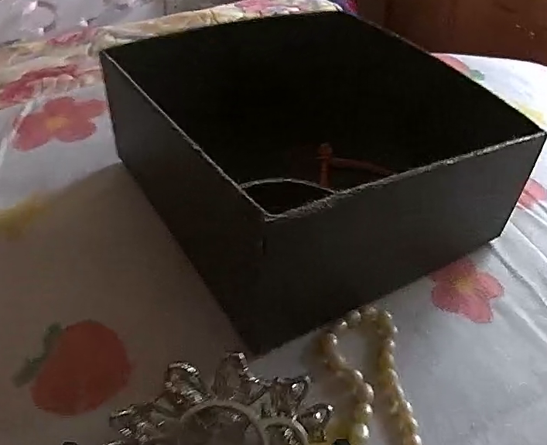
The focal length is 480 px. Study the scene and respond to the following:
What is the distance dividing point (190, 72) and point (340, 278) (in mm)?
121

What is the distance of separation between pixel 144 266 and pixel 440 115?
14.0cm

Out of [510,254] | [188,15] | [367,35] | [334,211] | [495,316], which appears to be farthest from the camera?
[188,15]

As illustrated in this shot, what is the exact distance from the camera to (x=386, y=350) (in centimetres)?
14.6

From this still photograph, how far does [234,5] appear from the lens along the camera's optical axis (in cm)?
127.2

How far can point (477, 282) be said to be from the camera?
17.7 centimetres

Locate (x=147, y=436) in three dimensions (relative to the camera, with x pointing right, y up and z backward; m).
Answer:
(-0.033, -0.056, -0.114)

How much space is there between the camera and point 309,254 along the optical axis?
0.398 ft

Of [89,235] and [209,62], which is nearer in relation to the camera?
[89,235]

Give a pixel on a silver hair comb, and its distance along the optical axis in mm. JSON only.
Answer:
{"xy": [185, 388], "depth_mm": 120}

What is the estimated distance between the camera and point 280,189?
0.603 feet

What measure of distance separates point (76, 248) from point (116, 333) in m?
0.046

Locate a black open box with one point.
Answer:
(324, 175)

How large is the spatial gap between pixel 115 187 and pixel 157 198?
0.105ft

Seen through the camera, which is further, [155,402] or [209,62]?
[209,62]

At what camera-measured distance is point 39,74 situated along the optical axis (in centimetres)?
94.6

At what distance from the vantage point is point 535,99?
338 millimetres

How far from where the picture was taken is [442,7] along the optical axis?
153.9 centimetres

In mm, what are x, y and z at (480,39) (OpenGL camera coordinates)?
(709, 650, -1437)
